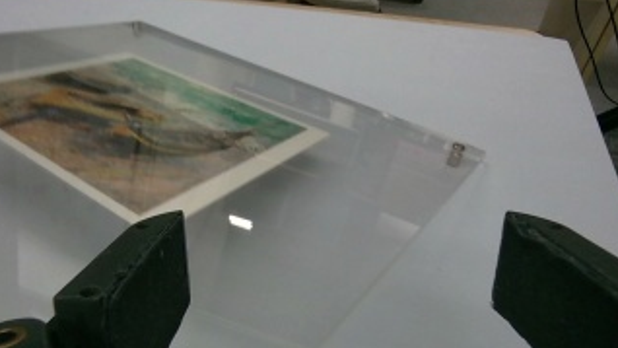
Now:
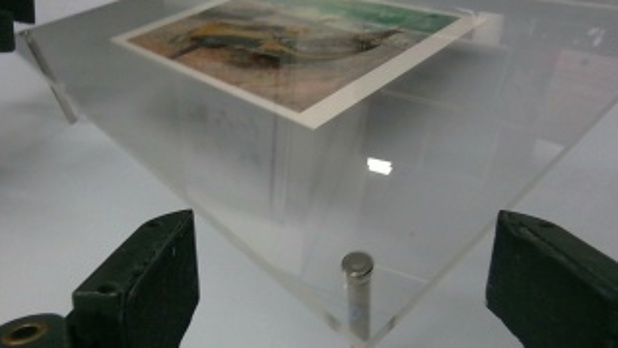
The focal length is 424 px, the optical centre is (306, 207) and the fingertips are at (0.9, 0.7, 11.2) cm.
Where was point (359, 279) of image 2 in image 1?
out of view
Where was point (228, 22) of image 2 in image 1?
[78, 93]
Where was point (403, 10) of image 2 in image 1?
[257, 112]
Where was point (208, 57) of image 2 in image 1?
[46, 132]
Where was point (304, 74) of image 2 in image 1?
[151, 169]
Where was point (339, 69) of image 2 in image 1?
[188, 168]
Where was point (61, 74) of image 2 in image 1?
out of view
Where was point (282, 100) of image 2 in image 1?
[122, 197]
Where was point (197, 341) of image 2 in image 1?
out of view
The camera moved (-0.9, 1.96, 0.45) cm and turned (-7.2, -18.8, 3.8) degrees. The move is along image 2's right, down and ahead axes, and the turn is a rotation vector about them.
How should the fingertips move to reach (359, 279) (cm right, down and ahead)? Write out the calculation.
Match in image 1: out of view, so can't triangulate
Estimated depth: about 10.3 cm
Right of the camera = (x - centre x) * depth / focal length = (359 - 306) * 10.3 / 424 = 1.3 cm
Down from the camera = (y - centre y) * depth / focal length = (279 - 207) * 10.3 / 424 = 1.7 cm
From the fingertips = (right, down, depth) - fingertips = (1.3, 1.7, 10.3) - (0.9, 0.7, 11.2) = (0.4, 1.0, -0.9) cm
Between the fingers? yes
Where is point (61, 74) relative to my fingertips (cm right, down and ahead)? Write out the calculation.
Match in image 1: out of view, so can't triangulate
Estimated depth: about 24.1 cm
Right of the camera: about -14.1 cm
Down from the camera: about -7.6 cm
From the fingertips = (right, down, depth) - fingertips = (-14.1, -7.6, 24.1) - (0.9, 0.7, 11.2) = (-15.0, -8.3, 12.9) cm
Between the fingers? no
